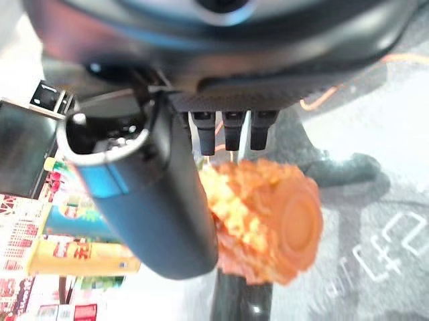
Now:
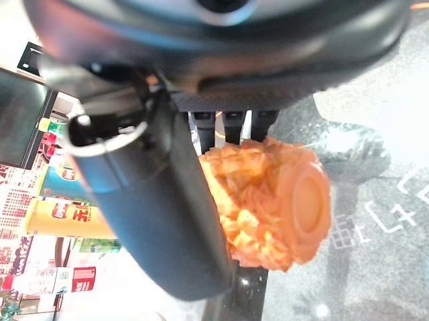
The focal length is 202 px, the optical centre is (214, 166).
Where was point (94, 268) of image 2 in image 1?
[95, 305]
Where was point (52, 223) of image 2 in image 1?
[53, 264]
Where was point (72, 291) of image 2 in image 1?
out of view
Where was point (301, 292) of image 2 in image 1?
out of view
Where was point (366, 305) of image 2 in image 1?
out of view
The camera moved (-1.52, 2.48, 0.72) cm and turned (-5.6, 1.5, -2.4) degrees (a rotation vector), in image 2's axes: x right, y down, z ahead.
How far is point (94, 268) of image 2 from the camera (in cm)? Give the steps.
In image 1: (95, 305)
Lens distortion: small
Without the rotation = (95, 305) rotated by (5.6, -1.5, 2.4) degrees = (90, 275)
Shift in y = 275 - 268 = 7 px, too small to triangulate
Estimated depth ≈ 52.1 cm
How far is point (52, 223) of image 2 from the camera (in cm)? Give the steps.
In image 1: (53, 264)
Lens distortion: small
Without the rotation = (53, 264) rotated by (5.6, -1.5, 2.4) degrees = (47, 236)
Shift in y = 236 - 223 = 13 px
Pixels from centre = 236 - 166 = 70 px
Depth = (focal length × move down - pixels from centre × move ahead) / shift = (202 × 2.48 - 70 × 0.72) / 13 = (500.96 - 50.4) / 13 = 450.56 / 13 = 34.7 cm
